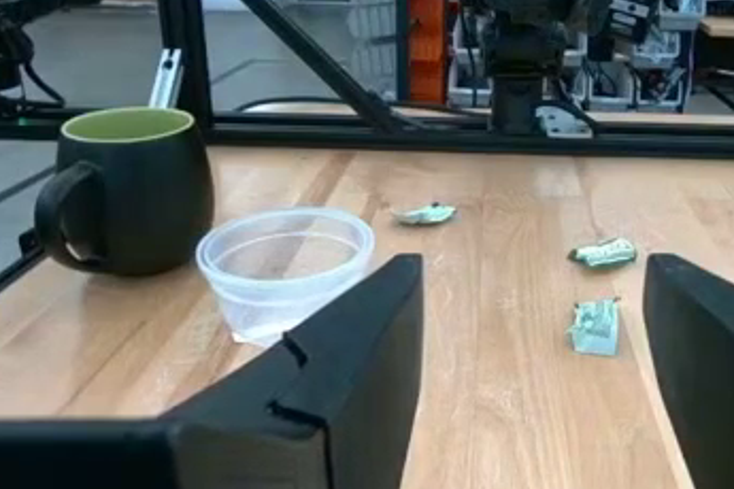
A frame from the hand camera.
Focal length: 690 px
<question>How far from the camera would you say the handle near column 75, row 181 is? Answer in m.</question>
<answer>0.417 metres</answer>
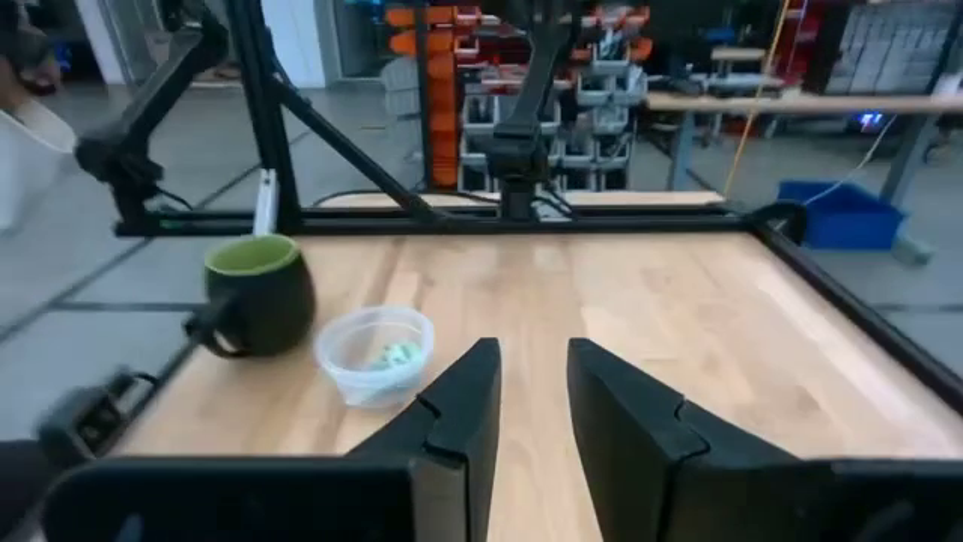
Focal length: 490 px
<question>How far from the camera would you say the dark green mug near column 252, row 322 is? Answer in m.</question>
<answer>0.453 metres</answer>
